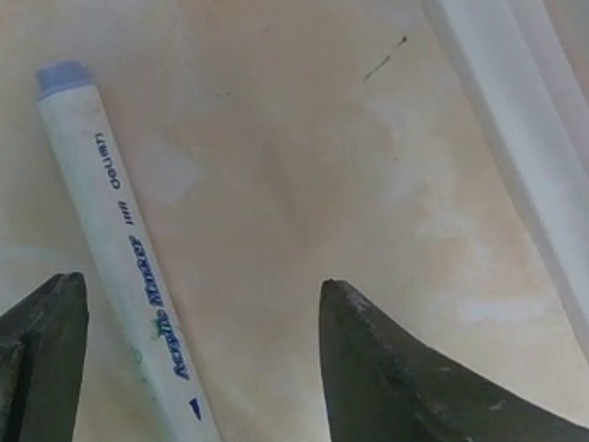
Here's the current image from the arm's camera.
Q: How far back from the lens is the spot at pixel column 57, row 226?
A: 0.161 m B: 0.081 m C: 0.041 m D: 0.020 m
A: A
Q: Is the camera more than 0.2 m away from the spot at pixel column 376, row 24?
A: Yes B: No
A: B
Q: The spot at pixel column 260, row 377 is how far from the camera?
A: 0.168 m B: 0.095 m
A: A
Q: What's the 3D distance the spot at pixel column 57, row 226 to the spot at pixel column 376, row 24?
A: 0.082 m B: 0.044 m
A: A
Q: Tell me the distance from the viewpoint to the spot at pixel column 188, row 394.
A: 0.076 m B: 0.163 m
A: B
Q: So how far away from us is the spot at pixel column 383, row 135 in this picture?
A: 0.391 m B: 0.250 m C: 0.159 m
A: C
